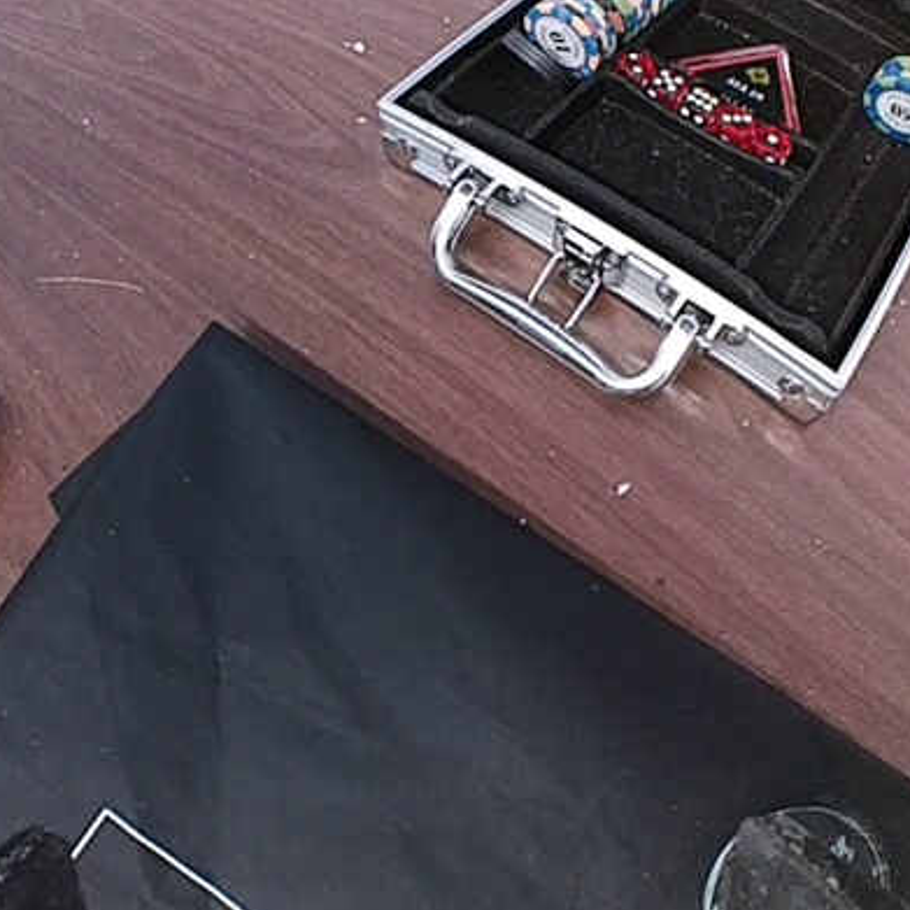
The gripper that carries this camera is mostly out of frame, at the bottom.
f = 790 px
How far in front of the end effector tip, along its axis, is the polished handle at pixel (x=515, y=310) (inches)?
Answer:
8.4 inches
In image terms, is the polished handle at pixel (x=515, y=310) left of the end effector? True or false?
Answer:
False
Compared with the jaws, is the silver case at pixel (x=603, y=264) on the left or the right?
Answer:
Right
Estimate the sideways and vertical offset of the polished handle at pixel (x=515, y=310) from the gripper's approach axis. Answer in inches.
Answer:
Right by 1.7 inches; up by 1.0 inches
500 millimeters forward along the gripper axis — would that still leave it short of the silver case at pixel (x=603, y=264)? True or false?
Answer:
False
